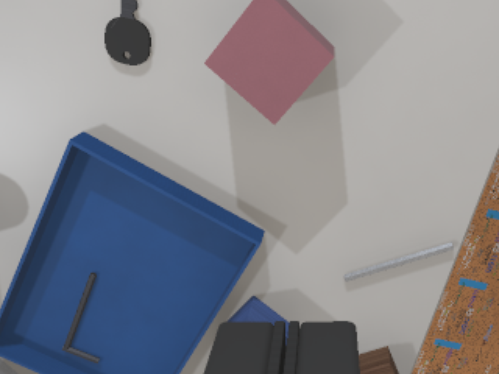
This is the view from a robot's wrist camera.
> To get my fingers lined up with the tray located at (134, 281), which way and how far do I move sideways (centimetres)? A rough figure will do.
12 cm to the left
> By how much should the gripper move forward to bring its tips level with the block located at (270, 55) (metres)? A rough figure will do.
0.16 m
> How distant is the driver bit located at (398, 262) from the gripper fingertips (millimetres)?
222 mm
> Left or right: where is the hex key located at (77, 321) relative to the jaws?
left
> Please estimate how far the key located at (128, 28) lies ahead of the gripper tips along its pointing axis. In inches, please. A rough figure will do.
8 in
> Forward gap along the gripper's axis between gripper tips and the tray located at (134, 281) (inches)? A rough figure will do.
8 in
